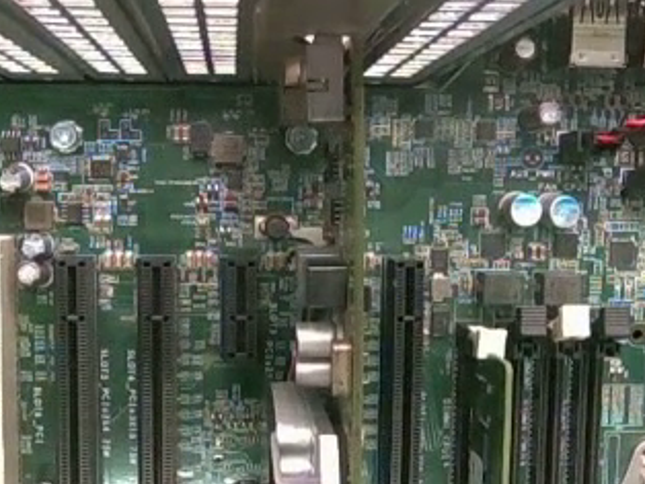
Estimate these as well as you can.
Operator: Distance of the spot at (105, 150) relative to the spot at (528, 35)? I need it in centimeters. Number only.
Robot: 10.6
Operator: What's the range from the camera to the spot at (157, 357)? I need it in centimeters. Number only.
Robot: 20.1
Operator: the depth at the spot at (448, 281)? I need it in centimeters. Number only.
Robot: 20.9
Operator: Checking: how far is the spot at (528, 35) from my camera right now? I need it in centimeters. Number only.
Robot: 19.8
